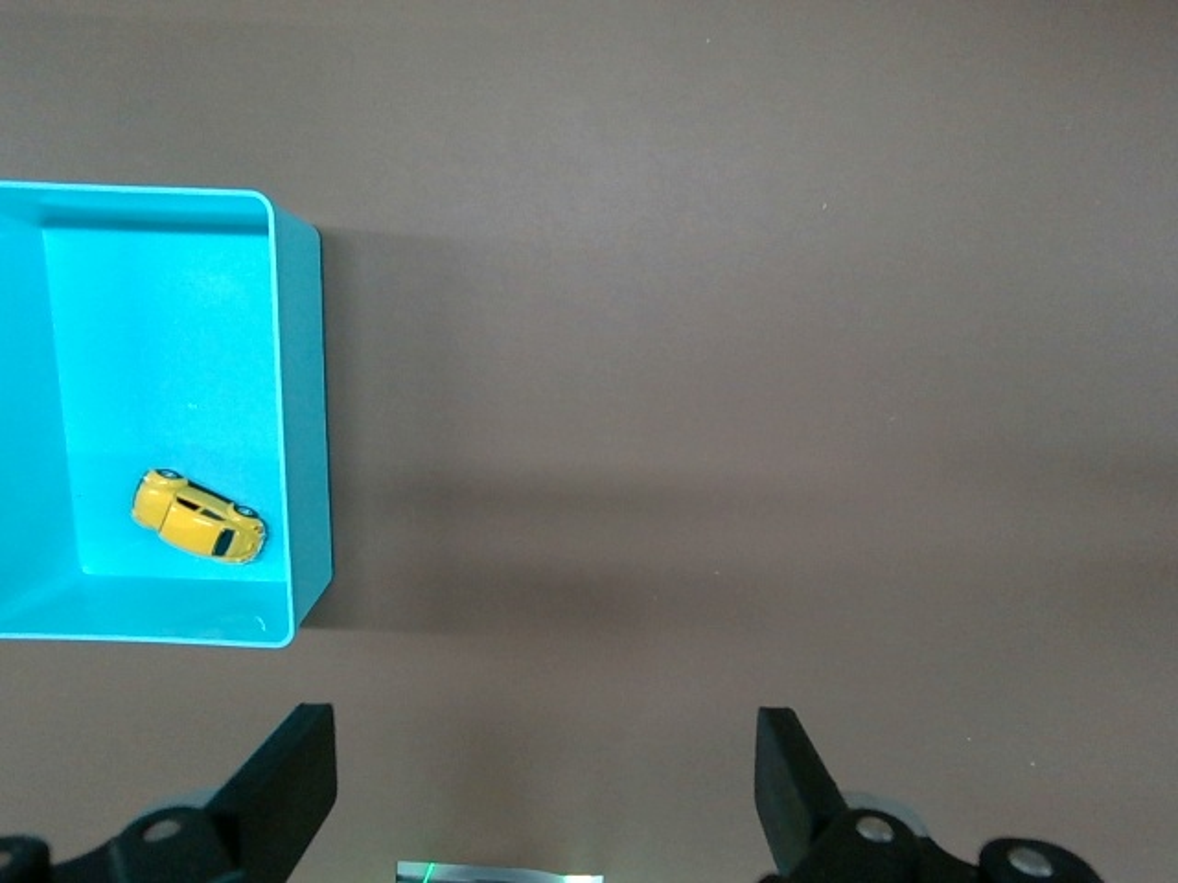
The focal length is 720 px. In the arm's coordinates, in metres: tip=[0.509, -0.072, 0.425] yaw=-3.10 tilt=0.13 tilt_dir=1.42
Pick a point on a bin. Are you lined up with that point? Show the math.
Bin: pixel (297, 407)
Going straight down, the gripper lands at: (595, 413)
Offset right in the image ≈ -0.213 m
Offset up in the image ≈ 0.018 m
Image right, in the arm's axes = (cos(yaw), sin(yaw)) = (cos(-3.10), sin(-3.10)) = (-0.999, -0.042)
Image up, in the arm's axes = (-sin(yaw), cos(yaw)) = (0.042, -0.999)
Move = offset right * image right + offset up * image up = -0.213 * (-0.999, -0.042) + 0.018 * (0.042, -0.999) = (0.214, -0.009) m
New position = tip + move = (0.509, -0.072) + (0.214, -0.009) = (0.723, -0.081) m
Length of the move = sqrt(0.214^2 + (-0.009)^2) = 0.214 m
Lined up (within 0.02 m)? 0.214 >= 0.02, so no
